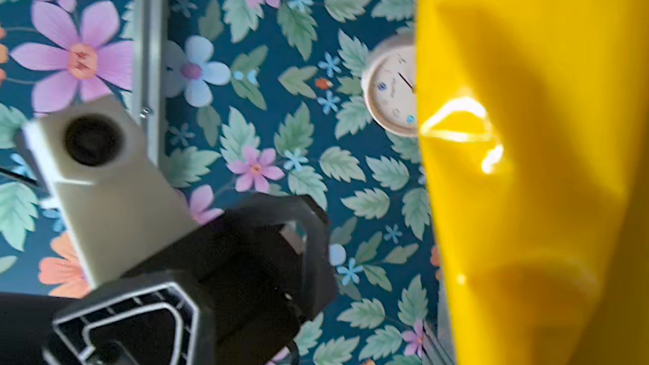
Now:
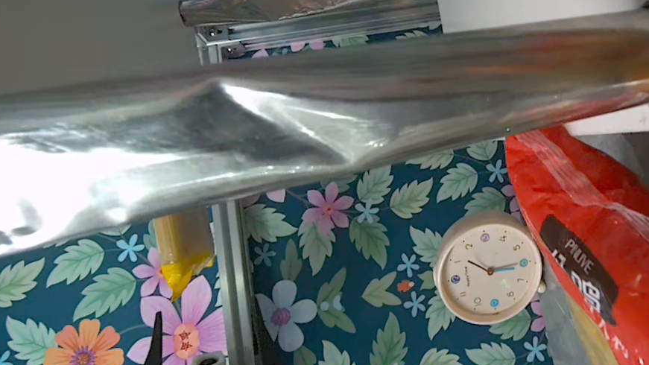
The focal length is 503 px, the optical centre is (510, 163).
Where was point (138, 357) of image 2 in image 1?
[25, 61]
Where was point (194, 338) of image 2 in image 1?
[93, 62]
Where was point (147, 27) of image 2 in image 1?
out of view
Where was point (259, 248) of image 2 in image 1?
out of view
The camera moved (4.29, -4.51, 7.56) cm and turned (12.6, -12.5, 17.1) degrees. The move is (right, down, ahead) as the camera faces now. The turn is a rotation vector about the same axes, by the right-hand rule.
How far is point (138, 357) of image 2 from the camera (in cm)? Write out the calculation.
In image 1: (25, 61)
Lens distortion: small, but non-square pixels can throw off triangulation
Depth ≈ 64.3 cm
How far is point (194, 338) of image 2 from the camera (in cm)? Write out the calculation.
In image 1: (93, 62)
Lens distortion: small, but non-square pixels can throw off triangulation
Depth ≈ 65.7 cm
